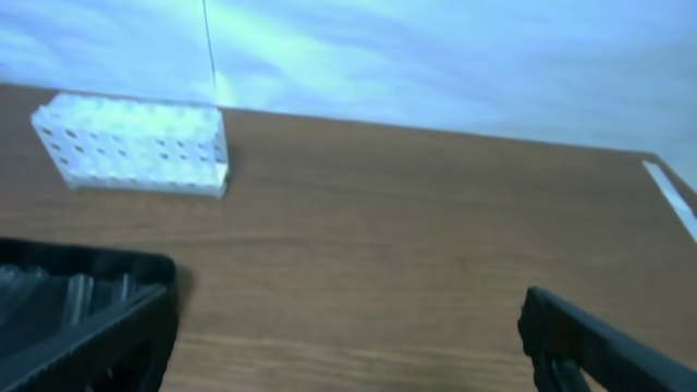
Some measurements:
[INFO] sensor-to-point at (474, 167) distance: 54.3 centimetres
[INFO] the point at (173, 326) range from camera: 9.9 centimetres
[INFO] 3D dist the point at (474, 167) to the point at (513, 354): 29.0 centimetres
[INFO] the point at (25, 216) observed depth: 38.6 centimetres
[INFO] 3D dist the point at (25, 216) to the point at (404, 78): 51.0 centimetres
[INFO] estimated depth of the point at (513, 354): 33.1 centimetres
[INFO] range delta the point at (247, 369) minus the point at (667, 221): -20.7 centimetres
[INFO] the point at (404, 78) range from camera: 54.8 centimetres
